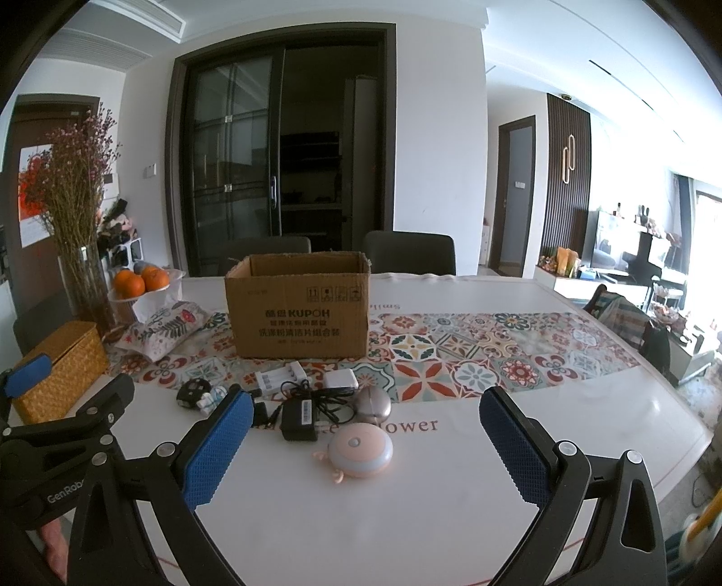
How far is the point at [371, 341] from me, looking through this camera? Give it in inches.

20.7 inches

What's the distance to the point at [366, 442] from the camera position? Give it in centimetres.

27.4 centimetres

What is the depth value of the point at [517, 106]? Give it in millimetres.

2315 millimetres

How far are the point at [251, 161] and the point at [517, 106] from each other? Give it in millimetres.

3109 millimetres

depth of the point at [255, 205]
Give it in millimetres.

1657 millimetres

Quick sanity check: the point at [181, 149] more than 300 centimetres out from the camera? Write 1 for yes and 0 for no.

0

